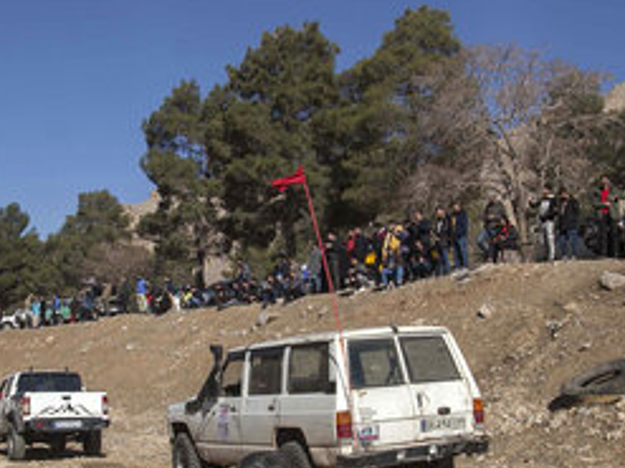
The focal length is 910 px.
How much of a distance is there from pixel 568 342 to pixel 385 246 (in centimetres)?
988

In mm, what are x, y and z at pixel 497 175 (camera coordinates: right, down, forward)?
(7571, -2405, 38534)

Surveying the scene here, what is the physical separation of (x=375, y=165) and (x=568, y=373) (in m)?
26.5

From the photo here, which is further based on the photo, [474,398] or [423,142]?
[423,142]

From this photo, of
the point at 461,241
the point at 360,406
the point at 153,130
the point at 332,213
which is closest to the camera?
the point at 360,406

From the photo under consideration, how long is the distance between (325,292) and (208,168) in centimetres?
2307

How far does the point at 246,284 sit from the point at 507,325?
16.2 meters

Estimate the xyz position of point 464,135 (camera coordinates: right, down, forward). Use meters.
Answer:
(6.06, -3.98, 37.49)

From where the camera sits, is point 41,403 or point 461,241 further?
point 461,241

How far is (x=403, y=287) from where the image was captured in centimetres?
2533

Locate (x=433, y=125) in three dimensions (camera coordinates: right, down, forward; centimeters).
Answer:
(498, -452, 3848)

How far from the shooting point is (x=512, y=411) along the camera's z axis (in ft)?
49.9

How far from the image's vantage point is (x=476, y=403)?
33.0 ft

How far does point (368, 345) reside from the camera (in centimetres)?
985

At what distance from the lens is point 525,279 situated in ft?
70.3

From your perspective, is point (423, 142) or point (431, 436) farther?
point (423, 142)

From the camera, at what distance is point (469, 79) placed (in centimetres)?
3663

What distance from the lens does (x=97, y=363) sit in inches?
1340

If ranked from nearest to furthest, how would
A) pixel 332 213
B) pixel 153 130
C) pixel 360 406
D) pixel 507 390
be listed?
pixel 360 406
pixel 507 390
pixel 332 213
pixel 153 130

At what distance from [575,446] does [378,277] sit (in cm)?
1456

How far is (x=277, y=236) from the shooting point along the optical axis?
46.5 metres

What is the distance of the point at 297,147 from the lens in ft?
144

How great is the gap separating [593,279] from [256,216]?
26.8m
